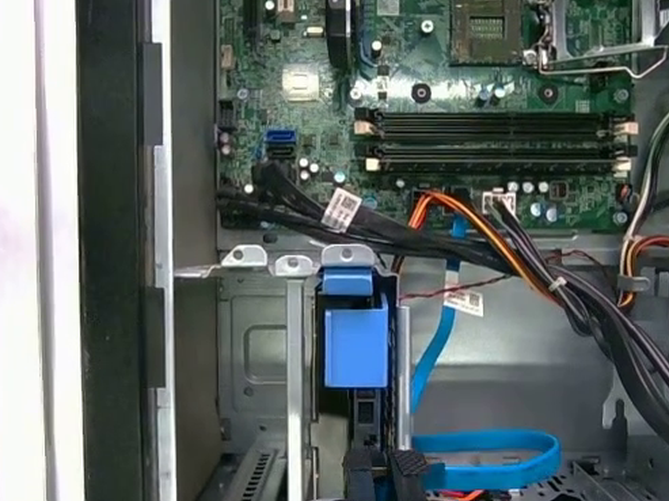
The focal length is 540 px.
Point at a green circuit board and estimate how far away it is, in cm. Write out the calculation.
Position in the image: (278, 78)
Edge pixels: (220, 78), (631, 84)
Apparent size = √((631 - 220)² + (84 - 78)²) = 411 px
Physical size ≈ 24.5 cm
Distance from the camera = focal length · physical size / apparent size = 540 · 24.5 / 411 = 32.2 cm
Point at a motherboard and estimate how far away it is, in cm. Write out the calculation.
Position in the image: (384, 73)
Edge pixels: (220, 84), (633, 84)
Apparent size = 633 - 220 = 413 px
Physical size ≈ 24.5 cm
Distance from the camera = focal length · physical size / apparent size = 540 · 24.5 / 413 = 32.0 cm
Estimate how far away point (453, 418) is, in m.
0.345
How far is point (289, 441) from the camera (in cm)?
18.6
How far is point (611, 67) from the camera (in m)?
0.308
